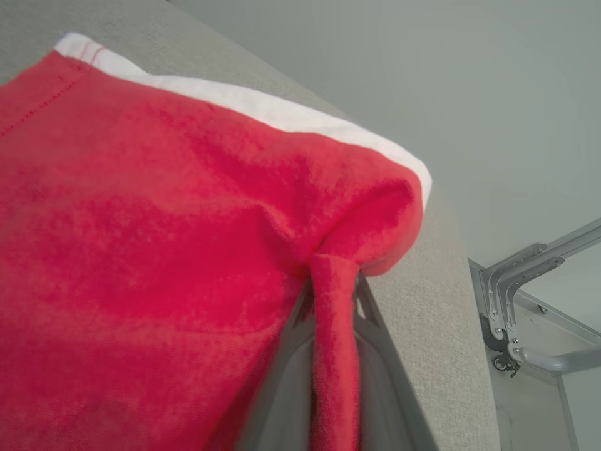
The estimated depth of the spot at (437,340) from the camera is 19.0 cm.
From the lens, the spot at (585,121) is about 49.4 cm away.
The depth of the spot at (363,97) is 57.1 cm.
From the viewpoint of this photo, the spot at (438,174) is 64.0 cm away.
Straight-line distance, the spot at (437,340) to the spot at (363,97): 49.0 cm.
The spot at (523,182) has a depth from the camera of 60.0 cm.
In the comparison between the spot at (559,222) and the spot at (240,74), the closer to the camera is the spot at (240,74).
